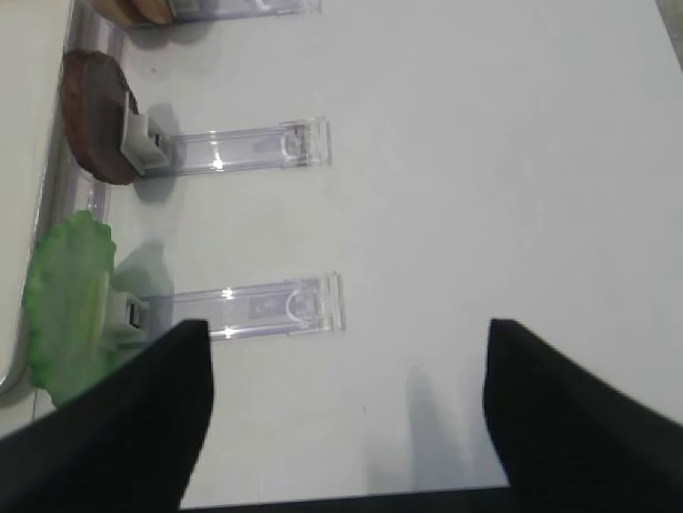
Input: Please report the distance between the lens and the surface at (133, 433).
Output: 3.3 in.
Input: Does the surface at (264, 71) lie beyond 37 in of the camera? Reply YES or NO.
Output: NO.
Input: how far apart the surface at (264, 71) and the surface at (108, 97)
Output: 5.1 in.
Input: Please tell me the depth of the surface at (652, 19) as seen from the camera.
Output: 16.6 in.
